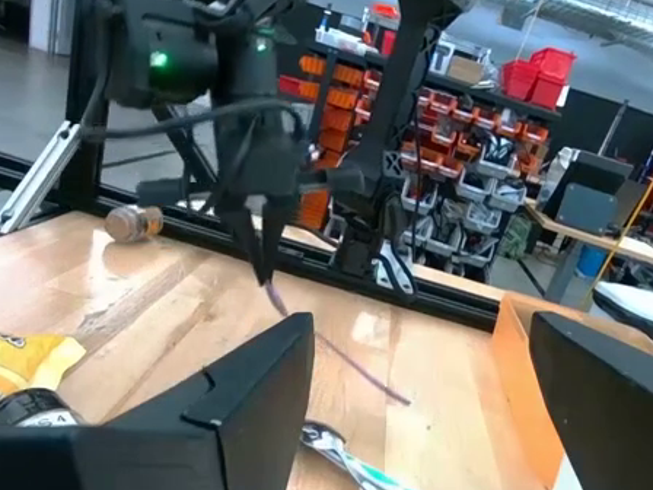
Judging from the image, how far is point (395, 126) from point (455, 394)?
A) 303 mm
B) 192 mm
A

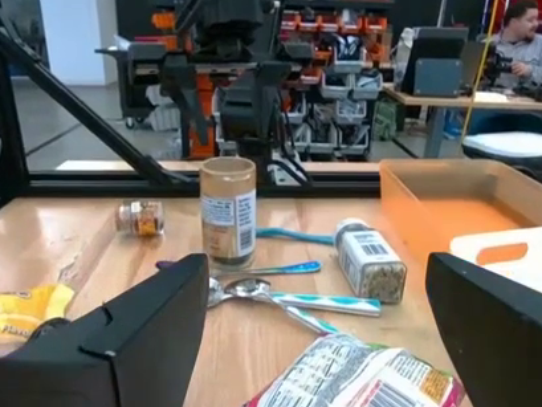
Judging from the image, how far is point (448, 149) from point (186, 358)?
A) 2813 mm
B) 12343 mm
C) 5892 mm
A

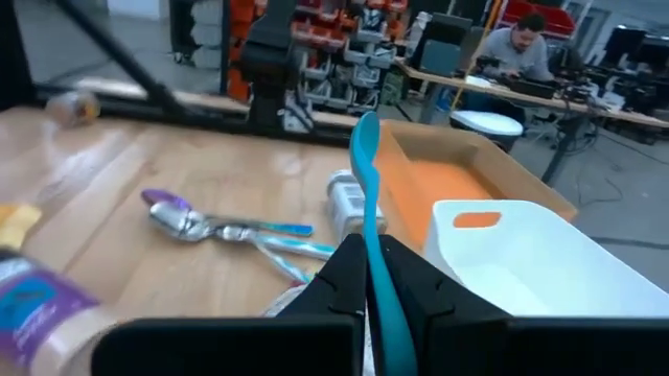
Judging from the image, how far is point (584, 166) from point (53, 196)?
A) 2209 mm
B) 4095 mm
B

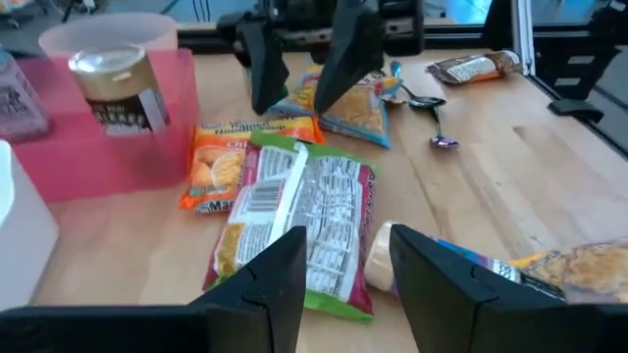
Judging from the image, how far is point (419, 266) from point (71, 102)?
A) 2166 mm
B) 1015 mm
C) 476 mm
C

